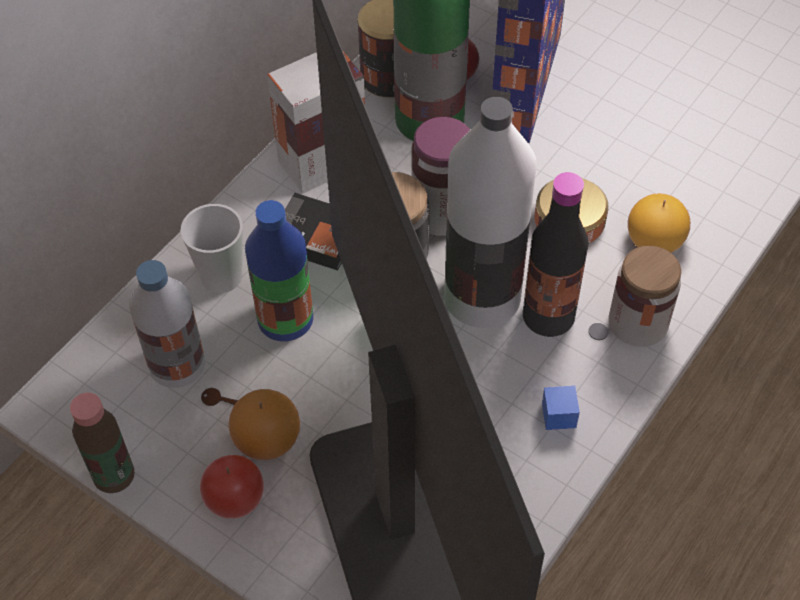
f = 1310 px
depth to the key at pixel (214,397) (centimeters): 142
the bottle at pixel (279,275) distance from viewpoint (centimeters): 136
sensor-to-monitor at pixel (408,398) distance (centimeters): 110
